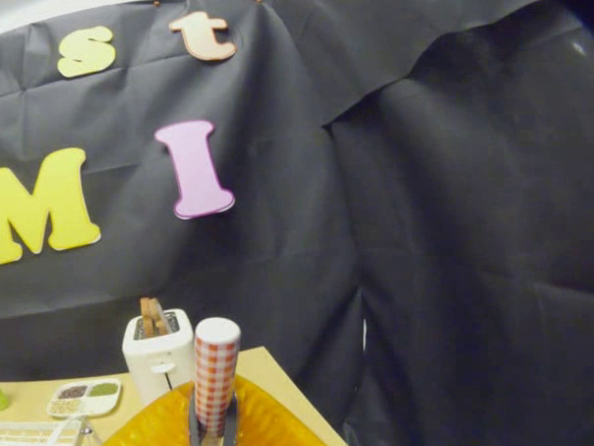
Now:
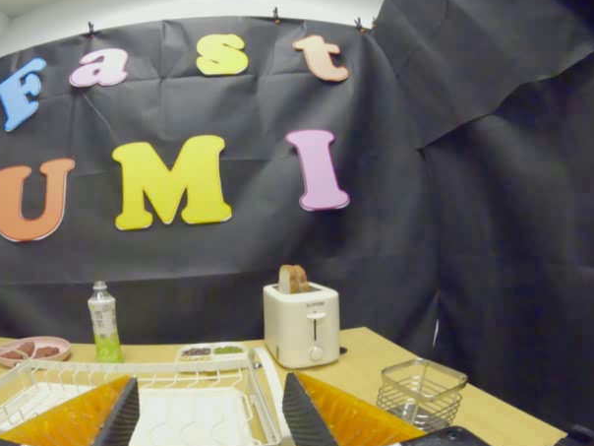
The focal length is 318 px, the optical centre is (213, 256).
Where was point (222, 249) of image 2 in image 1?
[95, 275]
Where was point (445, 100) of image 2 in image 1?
[347, 67]
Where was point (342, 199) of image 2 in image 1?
[225, 200]
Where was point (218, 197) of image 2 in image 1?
[84, 217]
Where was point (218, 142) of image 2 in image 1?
[79, 154]
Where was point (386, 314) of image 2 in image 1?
[297, 322]
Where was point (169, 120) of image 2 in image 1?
[27, 137]
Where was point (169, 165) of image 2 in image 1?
[30, 189]
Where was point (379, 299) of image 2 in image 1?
[286, 305]
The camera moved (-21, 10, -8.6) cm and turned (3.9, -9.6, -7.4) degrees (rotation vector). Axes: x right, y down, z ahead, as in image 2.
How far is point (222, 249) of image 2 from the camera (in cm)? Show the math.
Same point in image 1: (95, 275)
Lens distortion: too large to triangulate
Depth ≈ 91.2 cm
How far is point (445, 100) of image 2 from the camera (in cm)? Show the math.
Same point in image 1: (347, 67)
Lens distortion: too large to triangulate
Depth ≈ 66.2 cm
